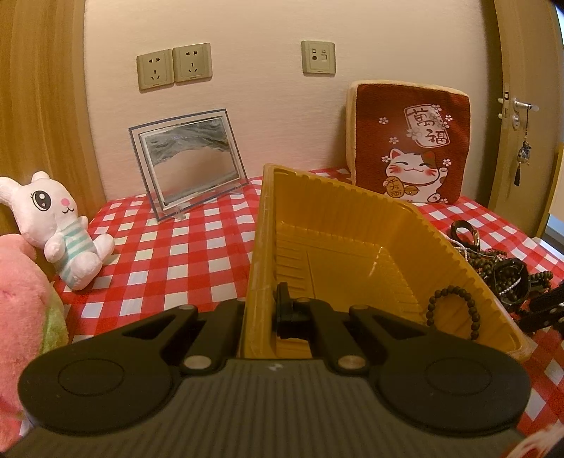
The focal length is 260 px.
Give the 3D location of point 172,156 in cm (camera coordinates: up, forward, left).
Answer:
(12.4, 44.4, 18.6)

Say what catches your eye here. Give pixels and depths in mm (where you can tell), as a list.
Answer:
- red lucky-cat cushion [408, 141]: 421 mm
- white plush bunny [60, 229]: 243 mm
- pink plush toy [24, 299]

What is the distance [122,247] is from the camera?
0.376 m

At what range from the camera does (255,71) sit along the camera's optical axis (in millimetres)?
529

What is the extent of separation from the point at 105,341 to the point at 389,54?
800 mm

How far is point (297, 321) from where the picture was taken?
0.099 metres

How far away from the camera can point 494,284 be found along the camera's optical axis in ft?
0.719

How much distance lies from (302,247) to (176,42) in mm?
525

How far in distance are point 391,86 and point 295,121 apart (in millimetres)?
274

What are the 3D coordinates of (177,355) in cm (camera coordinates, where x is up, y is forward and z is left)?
(-3.9, 6.8, 2.9)

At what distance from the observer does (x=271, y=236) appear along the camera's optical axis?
163 mm

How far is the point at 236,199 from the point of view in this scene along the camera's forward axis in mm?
518

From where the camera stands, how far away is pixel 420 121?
400 mm

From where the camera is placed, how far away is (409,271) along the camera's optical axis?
0.270 m

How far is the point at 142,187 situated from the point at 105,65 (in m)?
0.322

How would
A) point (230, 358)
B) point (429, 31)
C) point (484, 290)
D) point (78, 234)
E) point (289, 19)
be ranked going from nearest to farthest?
point (230, 358) < point (484, 290) < point (78, 234) < point (289, 19) < point (429, 31)

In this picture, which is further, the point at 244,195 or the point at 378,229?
the point at 244,195

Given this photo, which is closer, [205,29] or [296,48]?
[205,29]
